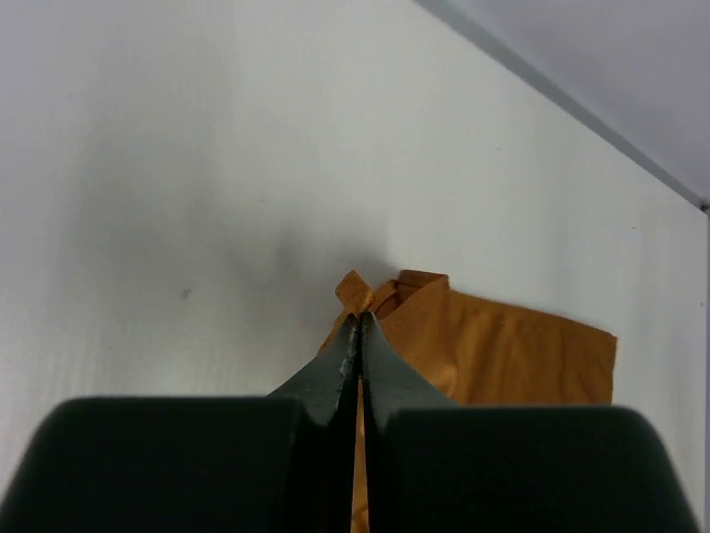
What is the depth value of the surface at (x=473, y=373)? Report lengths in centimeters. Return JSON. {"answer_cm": 30.7}
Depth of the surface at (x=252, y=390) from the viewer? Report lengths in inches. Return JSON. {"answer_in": 8.2}
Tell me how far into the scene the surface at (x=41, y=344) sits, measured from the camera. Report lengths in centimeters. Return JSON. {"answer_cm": 15.7}
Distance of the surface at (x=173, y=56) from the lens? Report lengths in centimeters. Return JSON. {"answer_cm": 18.8}
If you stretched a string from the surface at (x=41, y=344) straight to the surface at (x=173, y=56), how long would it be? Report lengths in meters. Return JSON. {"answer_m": 0.130}
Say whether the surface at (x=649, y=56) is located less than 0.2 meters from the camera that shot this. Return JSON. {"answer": false}
